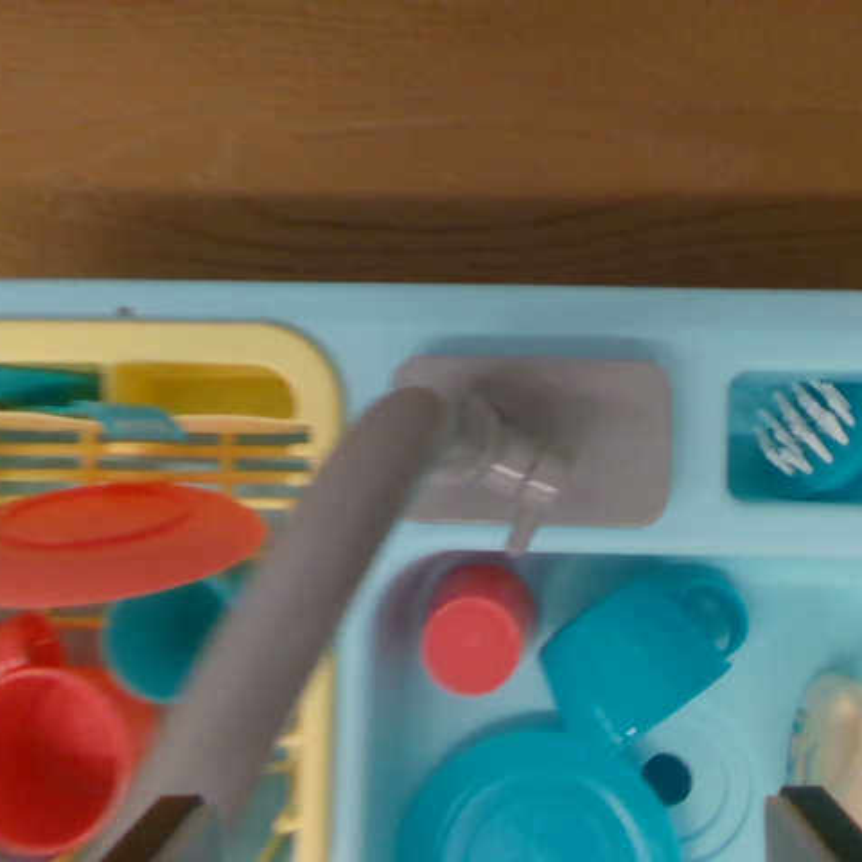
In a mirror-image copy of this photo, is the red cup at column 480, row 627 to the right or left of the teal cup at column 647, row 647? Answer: Right.
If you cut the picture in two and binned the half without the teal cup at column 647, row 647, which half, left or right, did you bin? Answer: Left.
